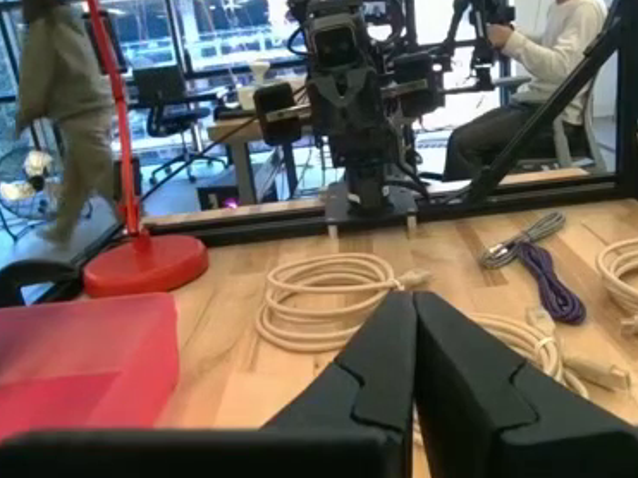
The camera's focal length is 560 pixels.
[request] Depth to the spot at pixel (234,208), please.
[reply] 95.9 centimetres
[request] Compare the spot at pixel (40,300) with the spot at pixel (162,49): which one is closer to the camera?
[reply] the spot at pixel (40,300)
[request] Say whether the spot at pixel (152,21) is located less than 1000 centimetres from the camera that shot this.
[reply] yes
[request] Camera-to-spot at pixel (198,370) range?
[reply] 49.3 centimetres
